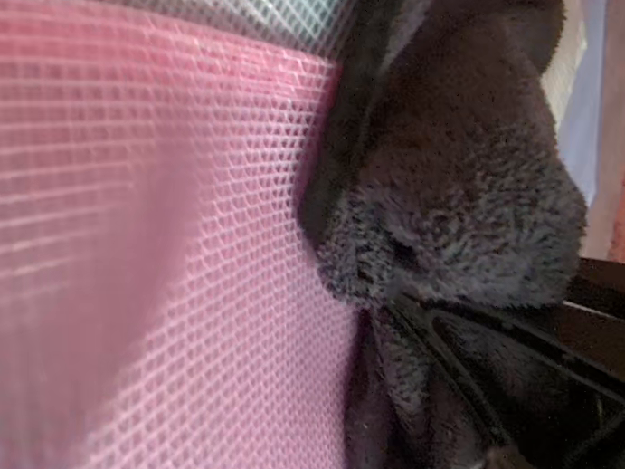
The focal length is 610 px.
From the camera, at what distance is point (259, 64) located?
0.390 ft

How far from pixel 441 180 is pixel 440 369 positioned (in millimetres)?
68

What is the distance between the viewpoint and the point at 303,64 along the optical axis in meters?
0.133

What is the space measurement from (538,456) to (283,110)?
0.392 ft

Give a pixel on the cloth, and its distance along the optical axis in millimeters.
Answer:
[446,162], 144 millimeters

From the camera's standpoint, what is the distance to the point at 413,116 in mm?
149

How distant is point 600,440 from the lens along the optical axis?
18.4 centimetres

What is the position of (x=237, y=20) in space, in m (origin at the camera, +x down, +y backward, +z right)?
(-0.039, -0.112, -0.015)

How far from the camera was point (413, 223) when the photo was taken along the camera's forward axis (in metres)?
0.143

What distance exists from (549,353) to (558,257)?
0.026m

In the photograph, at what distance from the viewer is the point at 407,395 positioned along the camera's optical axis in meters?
0.189

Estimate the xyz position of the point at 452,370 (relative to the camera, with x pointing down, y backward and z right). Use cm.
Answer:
(3.5, -19.2, 3.8)

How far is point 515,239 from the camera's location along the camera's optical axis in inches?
6.04

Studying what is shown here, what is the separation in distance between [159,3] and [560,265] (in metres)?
0.120

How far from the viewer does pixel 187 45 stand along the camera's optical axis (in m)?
0.100
